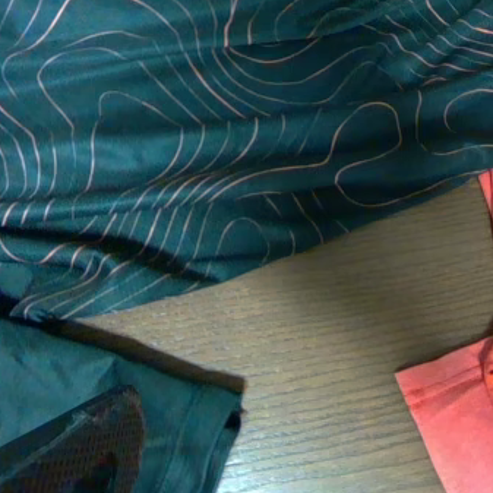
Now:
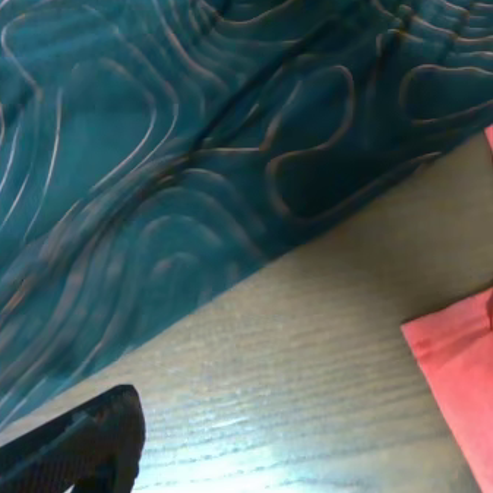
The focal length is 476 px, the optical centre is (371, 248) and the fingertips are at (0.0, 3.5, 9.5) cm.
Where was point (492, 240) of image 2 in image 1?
[485, 292]
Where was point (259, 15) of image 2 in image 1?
[285, 57]
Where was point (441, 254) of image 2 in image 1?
[435, 304]
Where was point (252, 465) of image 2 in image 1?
out of view
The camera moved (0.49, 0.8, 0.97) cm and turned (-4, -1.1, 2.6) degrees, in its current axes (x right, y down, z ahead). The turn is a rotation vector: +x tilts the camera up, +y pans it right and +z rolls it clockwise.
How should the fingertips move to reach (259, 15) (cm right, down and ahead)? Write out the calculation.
Match in image 1: (285, 57)
Lens distortion: too large to triangulate
Depth ≈ 27.1 cm
Right of the camera = (x - centre x) · depth / focal length = (259 - 371) · 27.1 / 476 = -6.4 cm
Down from the camera = (y - centre y) · depth / focal length = (15 - 248) · 27.1 / 476 = -13.3 cm
Offset = (right, down, depth) - fingertips = (-6.4, -13.3, 27.1) - (0.0, 3.5, 9.5) = (-6.4, -16.8, 17.6) cm
If I closed now, would that point be between the fingertips? no
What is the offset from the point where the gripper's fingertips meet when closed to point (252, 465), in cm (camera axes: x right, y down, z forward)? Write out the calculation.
Match in image 1: out of view, so can't triangulate
Depth ≈ 23.0 cm
Right of the camera = (x - centre x) · depth / focal length = (252 - 371) · 23.0 / 476 = -5.8 cm
Down from the camera = (y - centre y) · depth / focal length = (465 - 248) · 23.0 / 476 = 10.5 cm
Offset = (right, down, depth) - fingertips = (-5.8, 10.5, 23.0) - (0.0, 3.5, 9.5) = (-5.8, 7.0, 13.5) cm
If I closed now, would that point be between the fingertips? no
